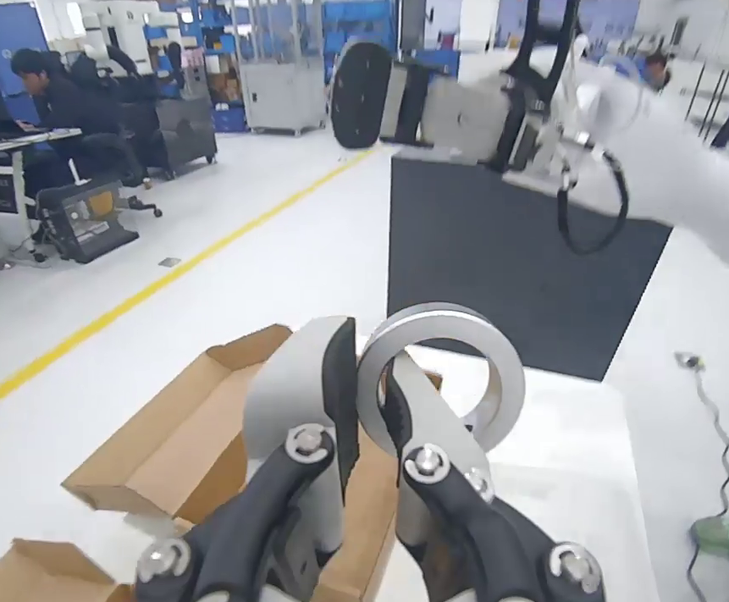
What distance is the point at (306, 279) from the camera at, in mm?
Around 2490 millimeters
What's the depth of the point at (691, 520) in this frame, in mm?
Around 1149 millimeters
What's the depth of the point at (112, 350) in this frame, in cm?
Around 192.1 centimeters
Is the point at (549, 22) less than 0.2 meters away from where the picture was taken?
No
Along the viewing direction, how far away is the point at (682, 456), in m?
Around 1.369 meters
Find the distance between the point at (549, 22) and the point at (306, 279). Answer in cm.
Around 225.2 centimeters
